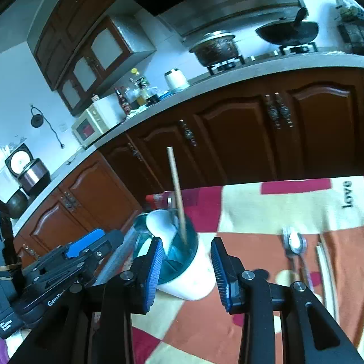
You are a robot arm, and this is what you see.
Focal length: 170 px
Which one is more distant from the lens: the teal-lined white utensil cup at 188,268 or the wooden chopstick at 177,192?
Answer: wooden chopstick
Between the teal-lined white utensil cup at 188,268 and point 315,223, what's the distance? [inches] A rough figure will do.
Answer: 10
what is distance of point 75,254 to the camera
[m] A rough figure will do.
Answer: 0.17
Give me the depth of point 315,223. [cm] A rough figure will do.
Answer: 25
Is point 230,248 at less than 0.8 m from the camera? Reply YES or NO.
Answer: YES
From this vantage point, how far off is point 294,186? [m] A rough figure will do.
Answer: 0.30
